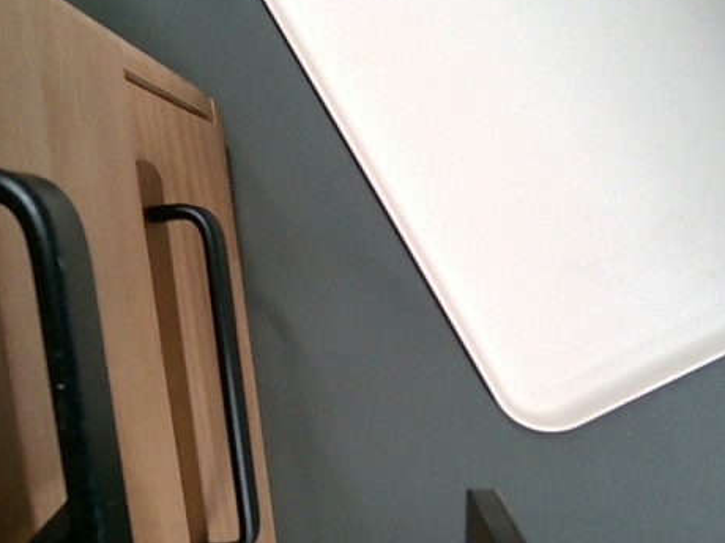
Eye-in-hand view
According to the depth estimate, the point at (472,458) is 0.387 m from the camera.
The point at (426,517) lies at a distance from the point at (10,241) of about 0.317 m.
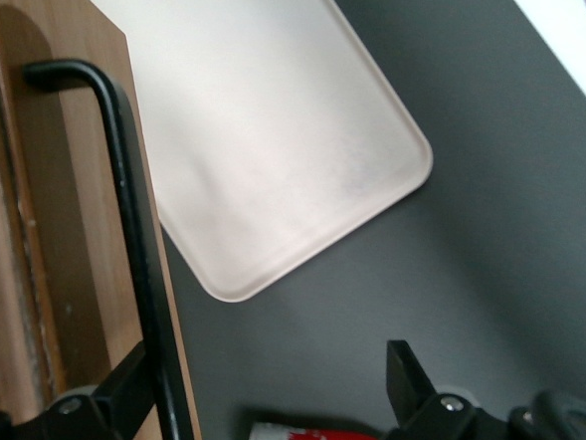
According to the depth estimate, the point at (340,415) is 0.403 m from the camera.
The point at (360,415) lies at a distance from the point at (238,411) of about 0.129 m.
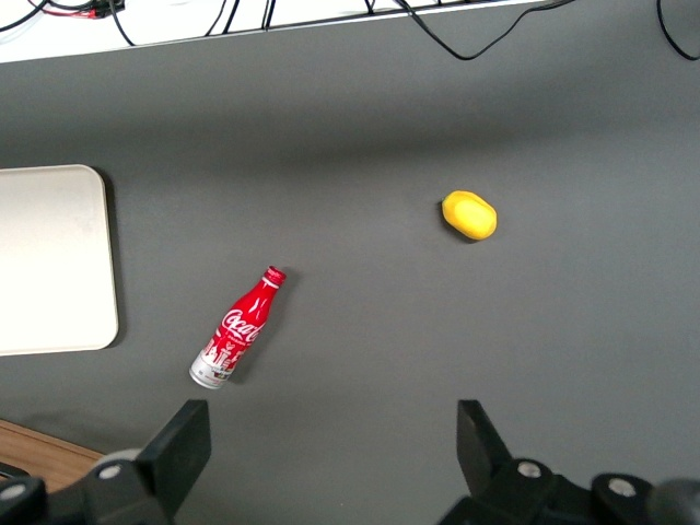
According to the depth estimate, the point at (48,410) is 0.628 m from the camera.
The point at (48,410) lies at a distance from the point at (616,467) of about 0.869 m.
